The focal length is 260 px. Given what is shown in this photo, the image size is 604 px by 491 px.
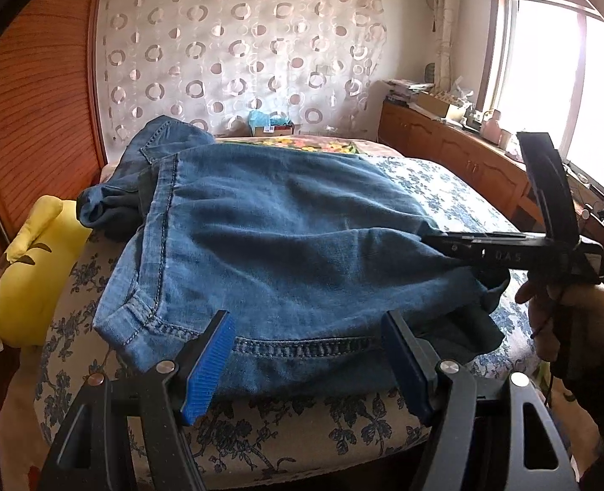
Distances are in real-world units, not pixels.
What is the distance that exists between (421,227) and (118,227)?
0.290m

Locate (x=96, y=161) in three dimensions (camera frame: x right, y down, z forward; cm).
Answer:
(-91.5, -38.1, 85.0)

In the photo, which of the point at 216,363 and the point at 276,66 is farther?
the point at 276,66

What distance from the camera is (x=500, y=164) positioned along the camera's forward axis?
111.1cm

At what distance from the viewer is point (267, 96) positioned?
5.861ft

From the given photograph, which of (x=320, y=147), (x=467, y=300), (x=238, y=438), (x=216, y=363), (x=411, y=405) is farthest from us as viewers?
(x=320, y=147)

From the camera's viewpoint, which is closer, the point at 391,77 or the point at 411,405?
the point at 411,405

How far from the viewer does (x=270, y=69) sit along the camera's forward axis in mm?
1654

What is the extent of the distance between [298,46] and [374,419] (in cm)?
215.6

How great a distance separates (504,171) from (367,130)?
1311mm

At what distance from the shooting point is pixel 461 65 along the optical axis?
4.699ft

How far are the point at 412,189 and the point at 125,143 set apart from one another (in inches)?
84.12

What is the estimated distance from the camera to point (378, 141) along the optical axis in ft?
7.183

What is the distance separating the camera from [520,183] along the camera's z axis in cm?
101.2

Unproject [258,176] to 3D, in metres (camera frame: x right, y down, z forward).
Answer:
(-0.039, -0.063, 0.231)

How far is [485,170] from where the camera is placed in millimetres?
1228

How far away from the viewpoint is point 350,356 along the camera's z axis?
0.447ft

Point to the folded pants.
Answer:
(288, 237)
